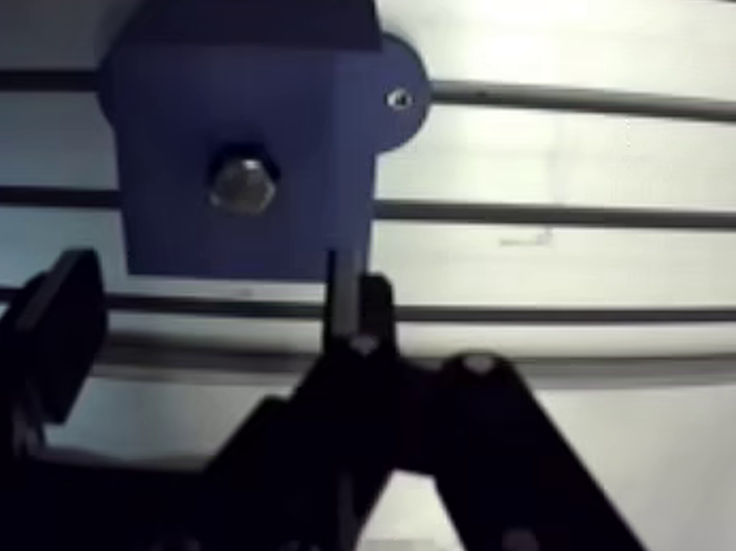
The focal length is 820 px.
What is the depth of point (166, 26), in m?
0.226
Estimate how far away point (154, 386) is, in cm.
34.4
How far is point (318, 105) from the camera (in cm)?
22.0
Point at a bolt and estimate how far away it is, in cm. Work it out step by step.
Pixel: (243, 184)
Endpoints: (211, 186), (275, 186)
Size in the image = 275 − 211 = 64 px
Actual size ≈ 1.8 cm
Depth = focal length × actual size / size in the image = 820 × 1.8 / 64 = 23.1 cm
